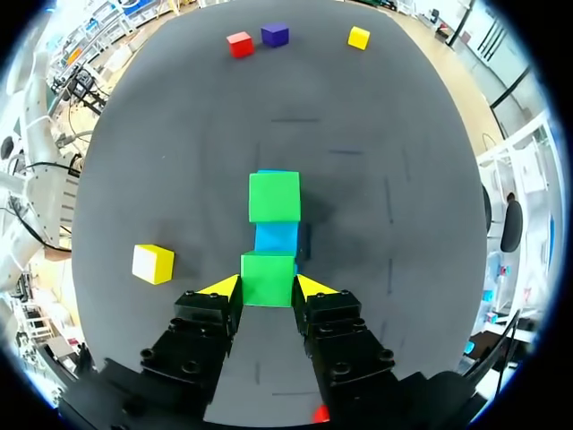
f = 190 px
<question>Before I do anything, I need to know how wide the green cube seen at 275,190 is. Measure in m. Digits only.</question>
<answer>0.030</answer>
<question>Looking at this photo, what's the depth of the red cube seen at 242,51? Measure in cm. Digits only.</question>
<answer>19.8</answer>
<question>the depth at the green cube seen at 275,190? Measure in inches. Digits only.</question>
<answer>4.4</answer>
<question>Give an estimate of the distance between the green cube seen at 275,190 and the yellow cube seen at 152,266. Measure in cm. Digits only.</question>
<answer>12.6</answer>
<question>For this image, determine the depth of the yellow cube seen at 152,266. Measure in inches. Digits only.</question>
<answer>5.3</answer>
